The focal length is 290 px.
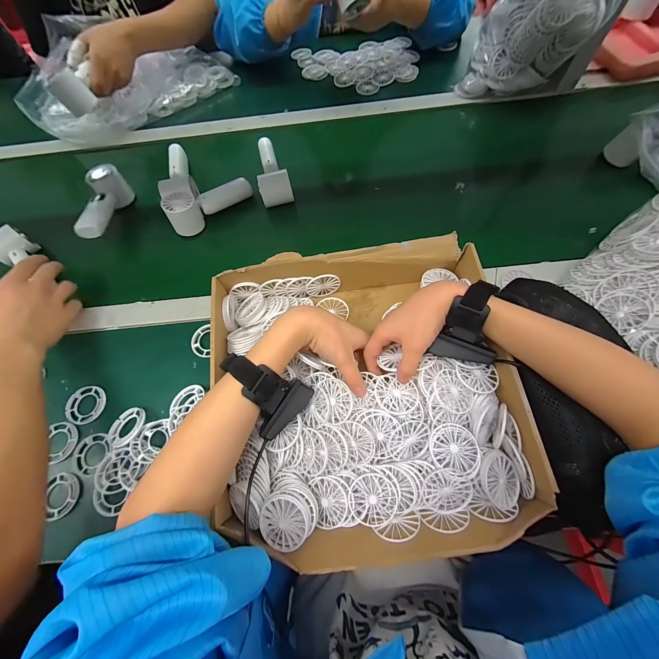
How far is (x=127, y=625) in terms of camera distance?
17.8 centimetres

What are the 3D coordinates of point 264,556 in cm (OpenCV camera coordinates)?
(-5.0, 17.5, 22.2)

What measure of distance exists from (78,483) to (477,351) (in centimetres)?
51.4

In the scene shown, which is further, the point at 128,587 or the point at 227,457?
the point at 227,457

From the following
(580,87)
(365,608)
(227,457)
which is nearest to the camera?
(227,457)

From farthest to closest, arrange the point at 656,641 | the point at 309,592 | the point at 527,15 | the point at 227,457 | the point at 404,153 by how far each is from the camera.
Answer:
the point at 404,153 > the point at 527,15 > the point at 309,592 > the point at 227,457 > the point at 656,641

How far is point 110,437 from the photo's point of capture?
0.379 metres

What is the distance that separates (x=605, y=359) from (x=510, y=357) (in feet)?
0.243

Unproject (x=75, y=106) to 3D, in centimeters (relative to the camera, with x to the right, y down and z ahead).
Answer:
(-46.5, -40.7, 52.7)

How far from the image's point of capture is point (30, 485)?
10.80 inches

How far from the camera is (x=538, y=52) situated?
0.513 meters

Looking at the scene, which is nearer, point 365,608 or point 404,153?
point 365,608

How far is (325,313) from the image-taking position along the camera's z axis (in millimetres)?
311

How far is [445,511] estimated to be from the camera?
0.302m

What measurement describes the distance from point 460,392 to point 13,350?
0.520 meters

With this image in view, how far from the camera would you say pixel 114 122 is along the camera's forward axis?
64.1 cm

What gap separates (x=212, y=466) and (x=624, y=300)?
0.506 metres

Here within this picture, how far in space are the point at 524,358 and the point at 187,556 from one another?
0.347 metres

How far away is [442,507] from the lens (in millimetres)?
304

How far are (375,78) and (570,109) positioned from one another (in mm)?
538

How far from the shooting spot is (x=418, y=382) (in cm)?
34.2

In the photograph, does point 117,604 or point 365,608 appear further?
point 365,608

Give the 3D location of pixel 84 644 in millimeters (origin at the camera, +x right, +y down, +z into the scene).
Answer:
(-131, 168, 154)
